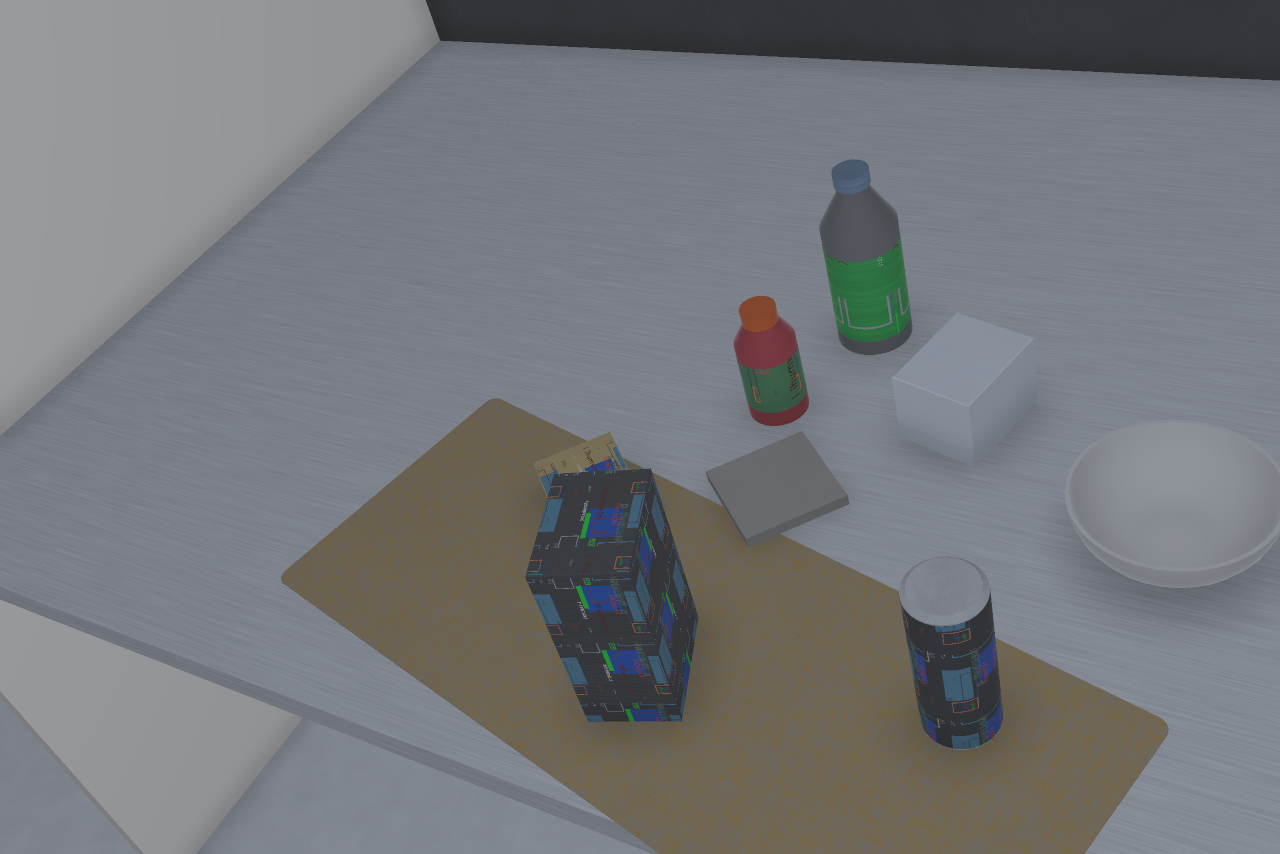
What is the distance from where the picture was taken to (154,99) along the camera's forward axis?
59.27 inches

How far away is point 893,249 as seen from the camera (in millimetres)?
1131

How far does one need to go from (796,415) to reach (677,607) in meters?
0.255

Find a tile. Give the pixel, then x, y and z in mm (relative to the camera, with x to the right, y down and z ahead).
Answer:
[776,488], at (107, 48, 1086)

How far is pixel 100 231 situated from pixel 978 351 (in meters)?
0.946

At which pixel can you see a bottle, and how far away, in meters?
[770, 364], 1.110 meters

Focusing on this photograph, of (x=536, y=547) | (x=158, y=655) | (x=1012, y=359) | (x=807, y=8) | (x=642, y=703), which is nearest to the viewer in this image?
(x=536, y=547)

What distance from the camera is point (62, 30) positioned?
1.397 metres

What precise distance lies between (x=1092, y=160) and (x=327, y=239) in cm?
82.1

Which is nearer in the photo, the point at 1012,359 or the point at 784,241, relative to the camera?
the point at 1012,359

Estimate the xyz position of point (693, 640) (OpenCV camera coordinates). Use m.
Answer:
(0.039, 0.155, 1.000)

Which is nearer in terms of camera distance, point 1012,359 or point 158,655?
point 1012,359

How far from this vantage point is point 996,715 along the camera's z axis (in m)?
0.874

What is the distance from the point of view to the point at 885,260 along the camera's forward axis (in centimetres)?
113.1

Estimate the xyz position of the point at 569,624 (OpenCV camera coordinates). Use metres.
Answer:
(-0.046, 0.128, 0.898)

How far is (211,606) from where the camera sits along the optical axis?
1154 millimetres

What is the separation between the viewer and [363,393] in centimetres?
132.5

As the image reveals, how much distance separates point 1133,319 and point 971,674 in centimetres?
44.8

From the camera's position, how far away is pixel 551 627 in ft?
2.965
